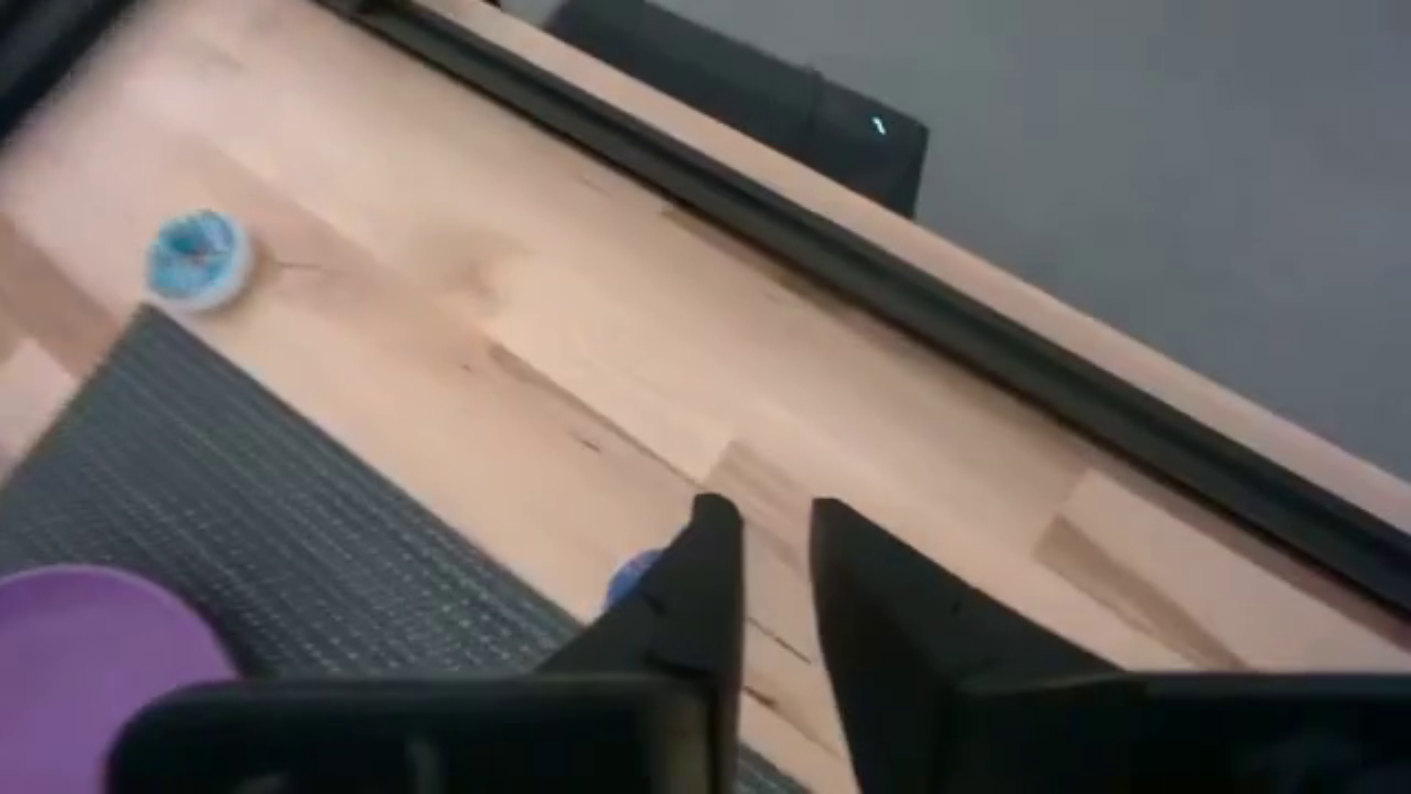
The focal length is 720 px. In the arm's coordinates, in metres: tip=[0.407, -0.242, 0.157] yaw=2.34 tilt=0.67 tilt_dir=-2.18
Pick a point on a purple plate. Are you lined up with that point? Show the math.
Purple plate: pixel (104, 640)
Where the gripper would land, going straight down: (801, 587)
Offset right in the picture: about -0.280 m
Offset up in the picture: about -0.022 m
Picture right, in the arm's axes = (cos(yaw), sin(yaw)) = (cos(2.34), sin(2.34)) = (-0.696, 0.718)
Picture up, in the arm's axes = (-sin(yaw), cos(yaw)) = (-0.718, -0.696)
Move = offset right * picture right + offset up * picture up = -0.280 * (-0.696, 0.718) + (-0.022) * (-0.718, -0.696) = (0.211, -0.186) m
Goal = tip + move = (0.407, -0.242) + (0.211, -0.186) = (0.618, -0.428) m
Length of the move = sqrt(0.211^2 + (-0.186)^2) = 0.281 m
Lined up (within 0.02 m)? 0.281 >= 0.02, so no
